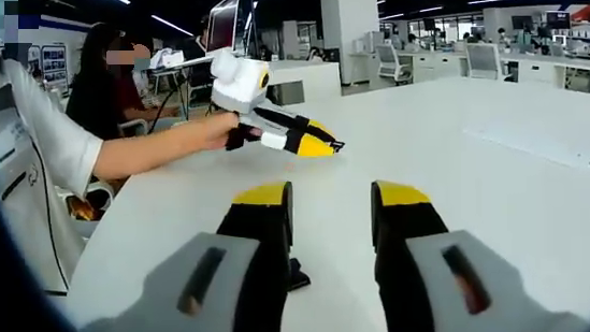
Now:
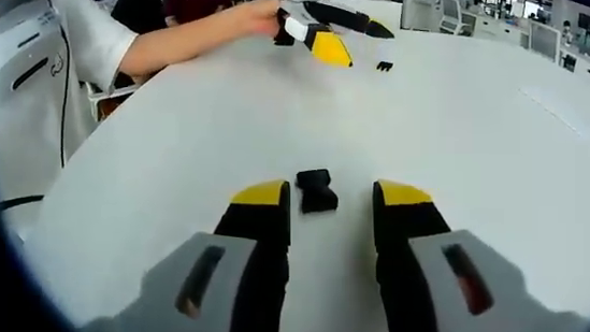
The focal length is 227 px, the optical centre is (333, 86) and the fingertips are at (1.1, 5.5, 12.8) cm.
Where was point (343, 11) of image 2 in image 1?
[285, 116]
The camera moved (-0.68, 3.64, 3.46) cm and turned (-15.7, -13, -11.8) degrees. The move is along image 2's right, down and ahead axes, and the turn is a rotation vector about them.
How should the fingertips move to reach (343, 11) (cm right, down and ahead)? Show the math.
Match in image 1: (285, 116)
Lens distortion: too large to triangulate
Depth by eye ≈ 32.6 cm
Right of the camera ≈ 1.5 cm
Down from the camera ≈ -11.2 cm
Offset = (right, down, depth) - fingertips = (1.5, -11.2, 32.6) - (1.1, 5.5, 12.8) = (0.4, -16.7, 19.8) cm
If I closed now, would that point be between the fingertips? no
